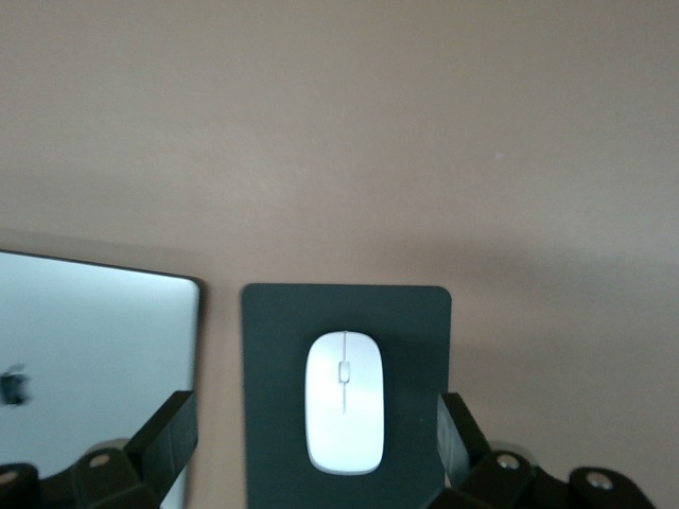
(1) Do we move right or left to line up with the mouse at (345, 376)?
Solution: right
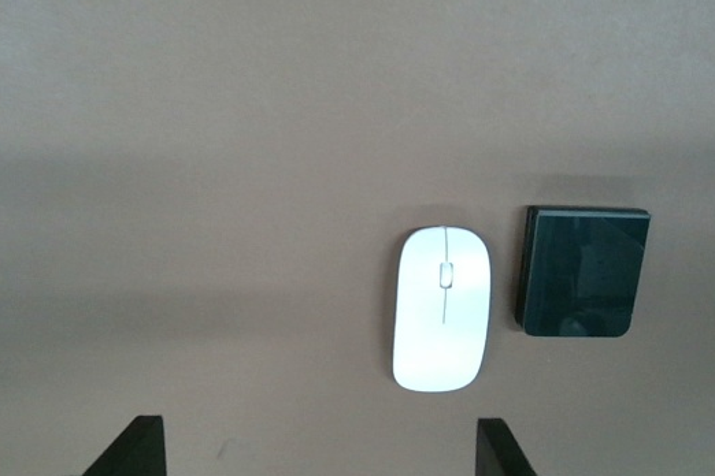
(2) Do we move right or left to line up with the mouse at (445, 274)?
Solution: right
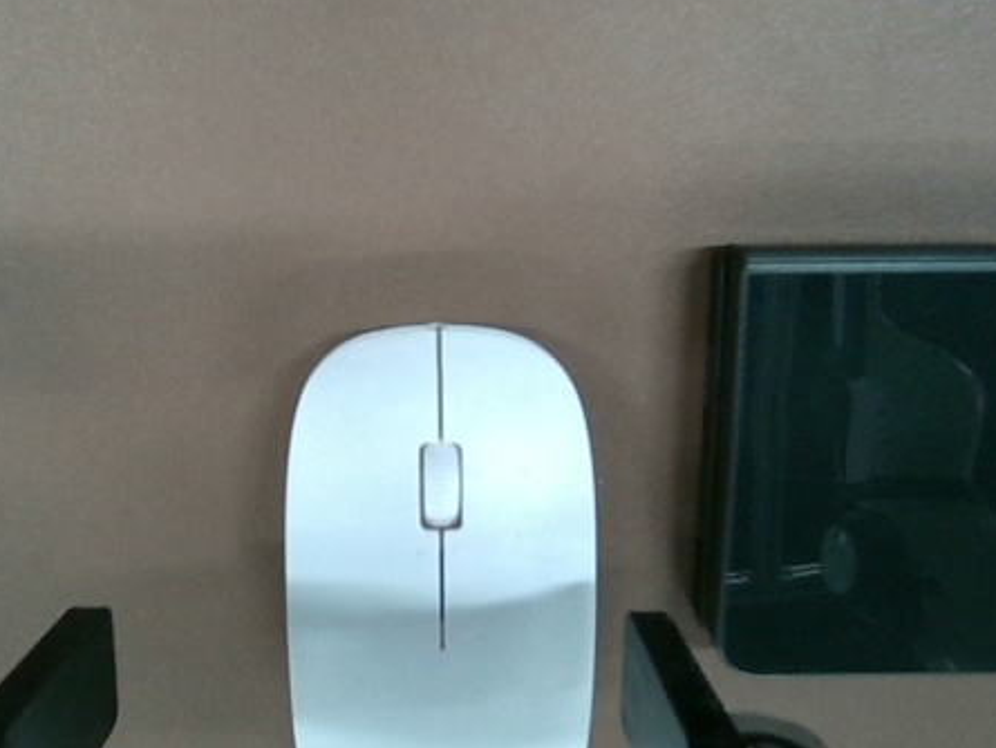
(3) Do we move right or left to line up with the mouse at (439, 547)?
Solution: right
